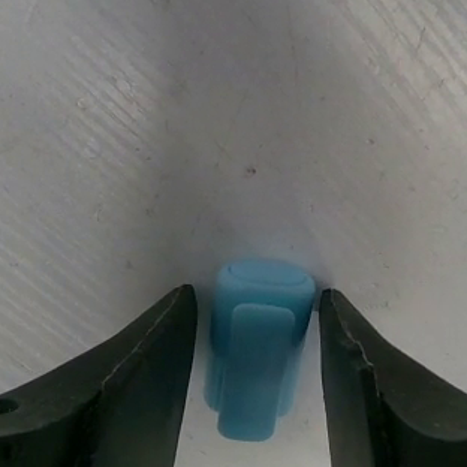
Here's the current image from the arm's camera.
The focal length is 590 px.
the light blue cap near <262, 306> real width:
2.2 centimeters
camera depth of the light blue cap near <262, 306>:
13.3 centimeters
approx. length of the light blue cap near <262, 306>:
4.6 centimeters
